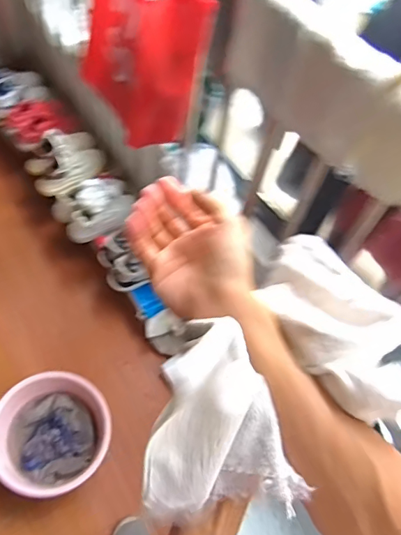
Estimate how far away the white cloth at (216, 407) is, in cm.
32.2
